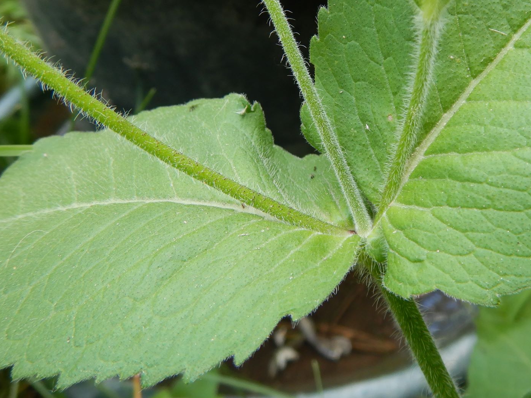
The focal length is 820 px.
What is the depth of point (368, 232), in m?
0.175
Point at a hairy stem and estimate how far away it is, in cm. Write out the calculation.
Position in the image: (411, 115)
Edges: (378, 218), (436, 19)
Apparent size = sqrt((436 - 378)^2 + (218 - 19)^2) = 207 px
Actual size ≈ 4.1 cm
Distance = focal length * actual size / apparent size = 820 * 4.1 / 207 = 16.2 cm
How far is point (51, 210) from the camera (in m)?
0.183
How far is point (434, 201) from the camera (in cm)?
16.6
